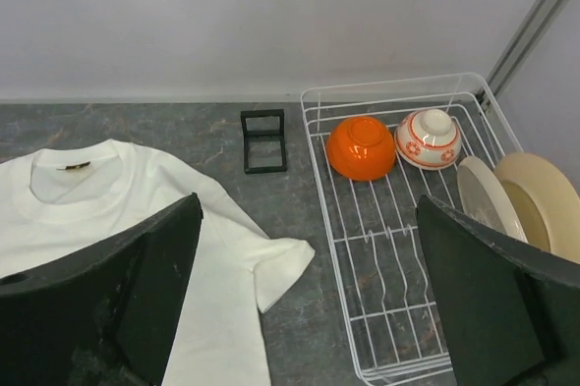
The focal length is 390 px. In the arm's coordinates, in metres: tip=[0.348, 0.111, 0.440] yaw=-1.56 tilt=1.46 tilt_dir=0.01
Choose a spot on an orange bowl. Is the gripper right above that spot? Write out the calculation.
Orange bowl: at (361, 147)
Where the gripper would land: (298, 349)
Gap right in the picture ~ 0.091 m
Gap up in the picture ~ 0.268 m
Picture right, in the arm's axes = (cos(yaw), sin(yaw)) = (cos(-1.56), sin(-1.56)) = (0.011, -1.000)
Picture up, in the arm's axes = (-sin(yaw), cos(yaw)) = (1.000, 0.011)
Move = gap right * picture right + gap up * picture up = 0.091 * (0.011, -1.000) + 0.268 * (1.000, 0.011) = (0.269, -0.088) m
New position = tip + move = (0.348, 0.111) + (0.269, -0.088) = (0.617, 0.023) m
Distance to move = sqrt(0.269**2 + (-0.088)**2) = 0.283 m
Lined up (within 0.02 m)? 0.283 >= 0.02, so no
